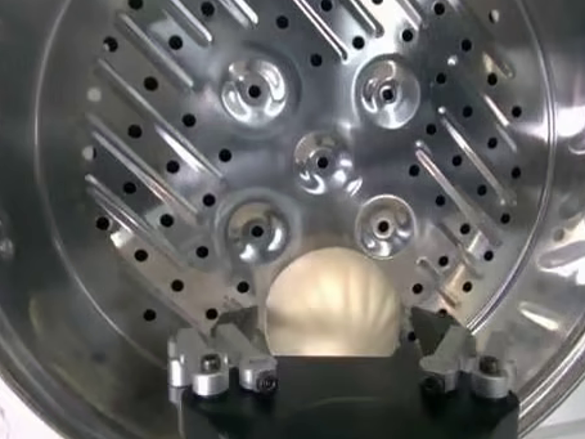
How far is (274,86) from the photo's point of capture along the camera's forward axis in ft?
0.737

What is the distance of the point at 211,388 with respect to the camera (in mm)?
142

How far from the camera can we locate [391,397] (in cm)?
14.0

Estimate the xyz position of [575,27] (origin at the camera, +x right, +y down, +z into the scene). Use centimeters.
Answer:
(14.7, -9.9, 21.1)

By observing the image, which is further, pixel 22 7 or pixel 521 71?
pixel 521 71

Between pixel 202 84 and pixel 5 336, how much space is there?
0.142 metres

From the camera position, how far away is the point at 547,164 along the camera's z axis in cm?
24.6

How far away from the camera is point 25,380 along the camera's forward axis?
185 millimetres

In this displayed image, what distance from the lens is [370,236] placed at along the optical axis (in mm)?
249

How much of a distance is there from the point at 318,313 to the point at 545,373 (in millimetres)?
112

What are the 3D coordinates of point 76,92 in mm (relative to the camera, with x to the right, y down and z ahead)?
(-101, -60, 205)

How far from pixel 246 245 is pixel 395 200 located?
0.090 meters

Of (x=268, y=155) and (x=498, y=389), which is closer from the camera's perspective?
(x=498, y=389)

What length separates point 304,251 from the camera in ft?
0.800

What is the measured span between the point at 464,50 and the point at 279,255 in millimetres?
157

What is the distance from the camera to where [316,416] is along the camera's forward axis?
0.131 metres

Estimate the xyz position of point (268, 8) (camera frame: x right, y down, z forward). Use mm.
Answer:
(-12, -107, 217)

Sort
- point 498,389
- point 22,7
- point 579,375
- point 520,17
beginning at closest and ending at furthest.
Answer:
point 498,389 → point 22,7 → point 579,375 → point 520,17

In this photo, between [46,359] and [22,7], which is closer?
[22,7]

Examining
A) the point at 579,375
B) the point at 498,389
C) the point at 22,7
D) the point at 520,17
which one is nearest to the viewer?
the point at 498,389

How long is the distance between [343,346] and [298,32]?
166 mm

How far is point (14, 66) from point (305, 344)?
180mm

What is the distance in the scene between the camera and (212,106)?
0.222 m
